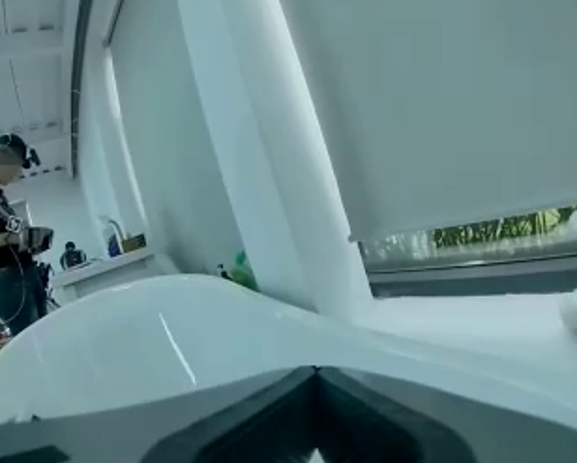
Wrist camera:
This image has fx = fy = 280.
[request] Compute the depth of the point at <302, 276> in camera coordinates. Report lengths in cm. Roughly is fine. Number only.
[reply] 57
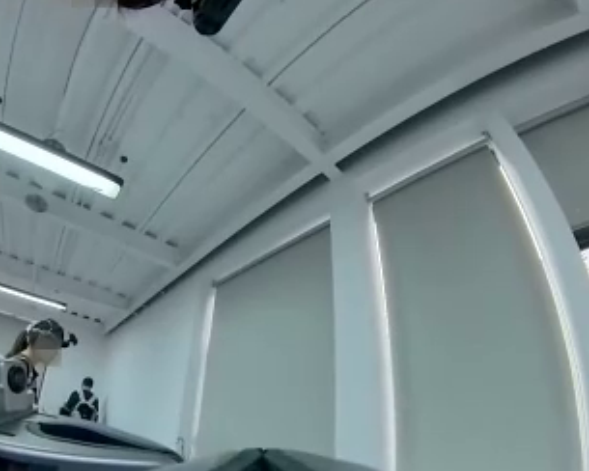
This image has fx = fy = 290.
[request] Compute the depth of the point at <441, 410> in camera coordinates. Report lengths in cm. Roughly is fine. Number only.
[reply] 99
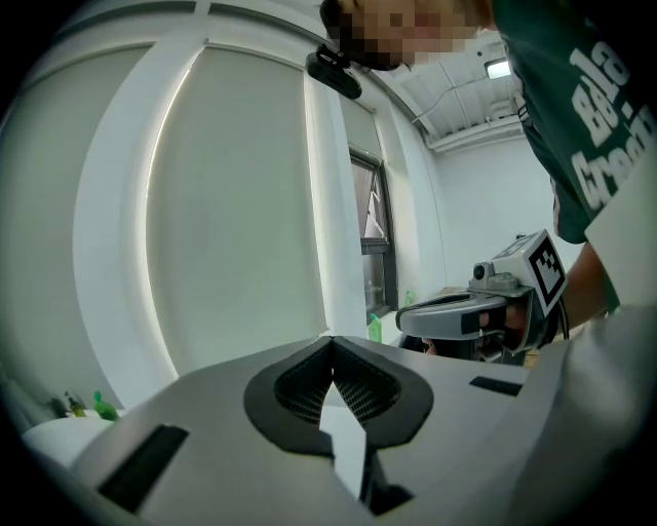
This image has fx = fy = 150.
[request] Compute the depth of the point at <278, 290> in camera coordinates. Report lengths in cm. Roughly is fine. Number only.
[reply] 66
